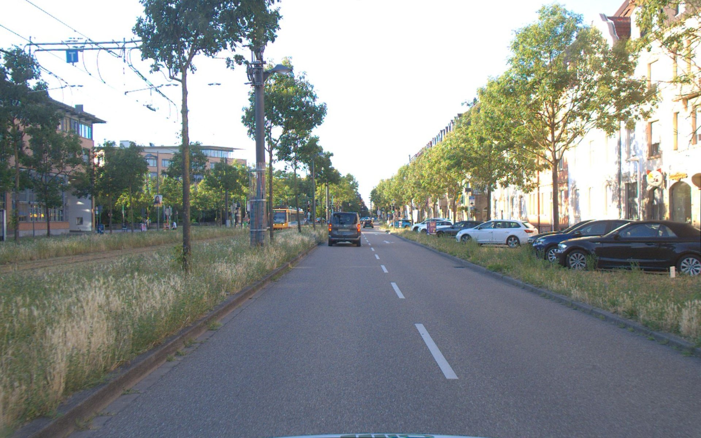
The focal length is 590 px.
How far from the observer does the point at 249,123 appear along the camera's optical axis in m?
24.2

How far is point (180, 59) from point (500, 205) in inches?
2353

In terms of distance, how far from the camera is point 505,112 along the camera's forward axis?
78.9 feet

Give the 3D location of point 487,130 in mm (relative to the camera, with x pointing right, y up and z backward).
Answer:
(5301, 3248, -23762)

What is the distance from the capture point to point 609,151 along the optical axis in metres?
40.1

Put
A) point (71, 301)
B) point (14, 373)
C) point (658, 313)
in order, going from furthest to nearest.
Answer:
point (658, 313)
point (71, 301)
point (14, 373)

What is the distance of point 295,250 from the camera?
2239 cm

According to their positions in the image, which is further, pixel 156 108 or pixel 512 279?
pixel 156 108

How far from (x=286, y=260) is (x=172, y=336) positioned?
12039 millimetres

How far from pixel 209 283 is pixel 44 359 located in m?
4.74

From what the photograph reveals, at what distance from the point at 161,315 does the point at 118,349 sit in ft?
3.53

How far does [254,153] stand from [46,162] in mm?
40541

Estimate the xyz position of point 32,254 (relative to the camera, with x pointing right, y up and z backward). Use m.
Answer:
(-12.26, -1.42, -22.30)

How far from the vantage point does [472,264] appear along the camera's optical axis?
20.2m

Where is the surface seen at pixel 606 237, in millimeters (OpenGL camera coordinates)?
(6644, -549, -15634)

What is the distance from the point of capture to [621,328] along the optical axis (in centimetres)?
854

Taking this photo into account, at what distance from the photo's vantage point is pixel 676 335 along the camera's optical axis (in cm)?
748

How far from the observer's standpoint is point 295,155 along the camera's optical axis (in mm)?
38007

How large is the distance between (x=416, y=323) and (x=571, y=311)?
3181mm

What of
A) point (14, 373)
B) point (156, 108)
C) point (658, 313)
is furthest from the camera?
point (156, 108)

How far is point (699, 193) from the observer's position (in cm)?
2892

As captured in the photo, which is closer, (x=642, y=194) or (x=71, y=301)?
(x=71, y=301)

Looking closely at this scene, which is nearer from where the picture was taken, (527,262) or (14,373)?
(14,373)
